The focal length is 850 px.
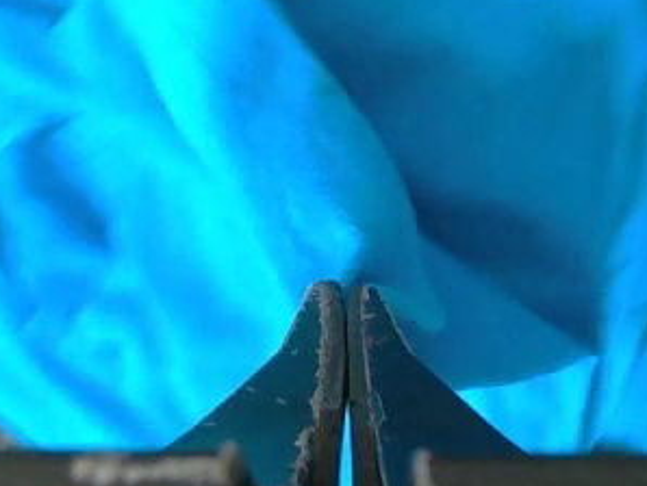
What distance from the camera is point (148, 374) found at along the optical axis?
12.19 inches

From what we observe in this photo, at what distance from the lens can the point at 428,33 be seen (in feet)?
0.70

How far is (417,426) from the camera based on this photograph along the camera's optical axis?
0.284 ft

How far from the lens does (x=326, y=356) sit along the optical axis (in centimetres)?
10.9

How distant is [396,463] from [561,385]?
0.15 m

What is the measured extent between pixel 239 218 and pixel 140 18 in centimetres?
6.6

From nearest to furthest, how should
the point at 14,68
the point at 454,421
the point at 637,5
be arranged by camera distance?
the point at 454,421
the point at 637,5
the point at 14,68

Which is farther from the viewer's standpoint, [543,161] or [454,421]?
[543,161]

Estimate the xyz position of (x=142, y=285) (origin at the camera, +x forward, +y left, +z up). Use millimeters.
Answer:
(293, 61, -14)

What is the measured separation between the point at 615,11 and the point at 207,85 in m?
0.11

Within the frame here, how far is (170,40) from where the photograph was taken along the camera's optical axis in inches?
9.32

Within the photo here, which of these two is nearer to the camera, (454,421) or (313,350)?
(454,421)

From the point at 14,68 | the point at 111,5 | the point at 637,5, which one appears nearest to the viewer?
the point at 637,5

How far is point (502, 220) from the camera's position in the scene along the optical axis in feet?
0.69

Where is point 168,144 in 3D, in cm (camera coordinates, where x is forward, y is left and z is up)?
(26.5, 4.8, 3.1)

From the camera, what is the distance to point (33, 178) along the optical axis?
0.30 metres

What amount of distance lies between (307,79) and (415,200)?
0.137ft

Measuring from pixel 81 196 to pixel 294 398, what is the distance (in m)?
0.22

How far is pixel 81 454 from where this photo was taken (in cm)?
3.6

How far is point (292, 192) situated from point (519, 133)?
0.06m

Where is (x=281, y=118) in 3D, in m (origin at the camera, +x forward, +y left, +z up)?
(0.216, 0.011, 0.032)

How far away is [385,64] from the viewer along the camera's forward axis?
22.0cm

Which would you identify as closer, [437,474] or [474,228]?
[437,474]
